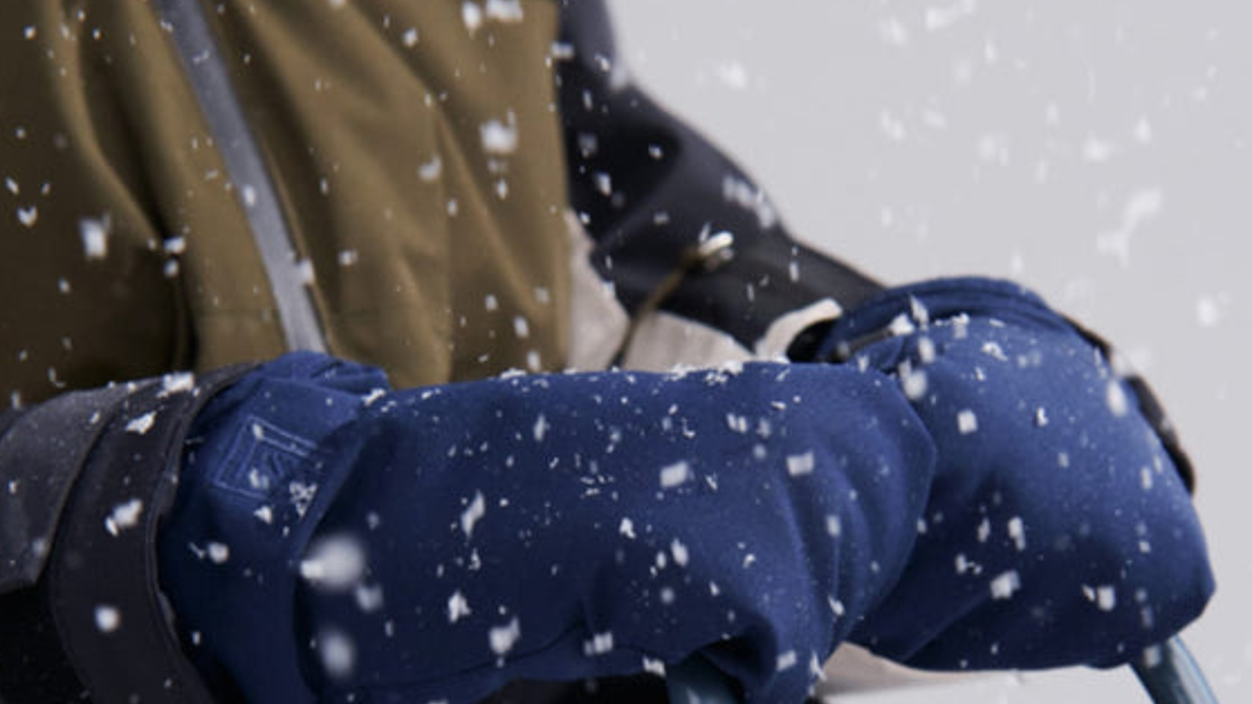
depth from camera for the navy blue mitten @ (530, 534)
Answer: ~693 mm
